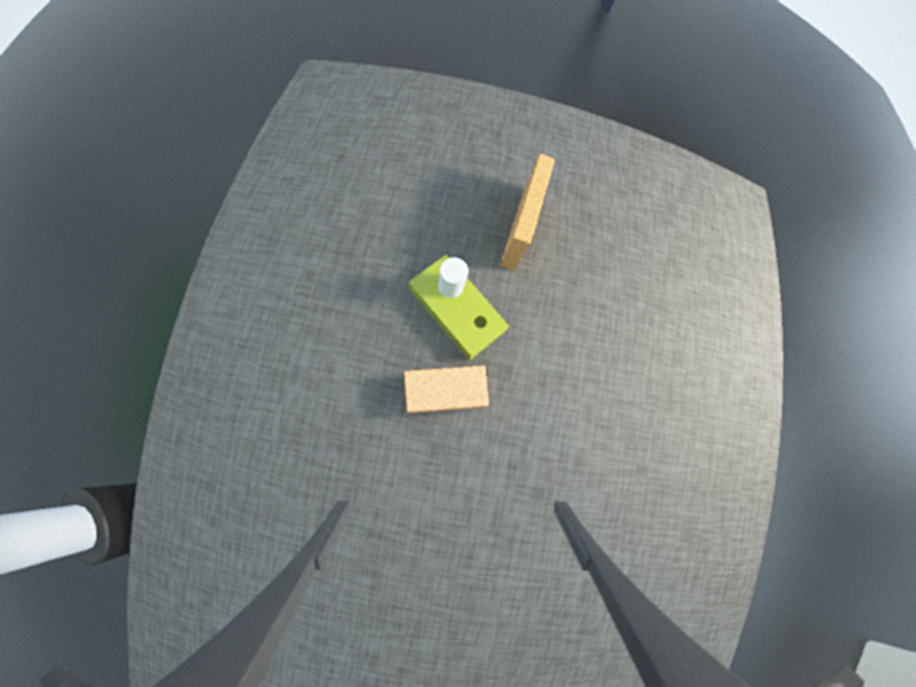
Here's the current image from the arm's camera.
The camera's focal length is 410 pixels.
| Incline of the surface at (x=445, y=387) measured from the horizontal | 0° |
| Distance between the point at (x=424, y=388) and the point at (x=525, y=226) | 0.17 meters |
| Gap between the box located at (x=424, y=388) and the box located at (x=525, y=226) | 0.11 meters |
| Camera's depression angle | 76° |
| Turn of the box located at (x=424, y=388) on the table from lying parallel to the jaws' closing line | 5° |
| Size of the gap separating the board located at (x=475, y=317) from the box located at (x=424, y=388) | 0.01 meters |
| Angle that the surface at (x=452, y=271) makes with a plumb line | 90° |
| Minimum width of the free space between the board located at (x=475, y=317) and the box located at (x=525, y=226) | 0.04 meters |
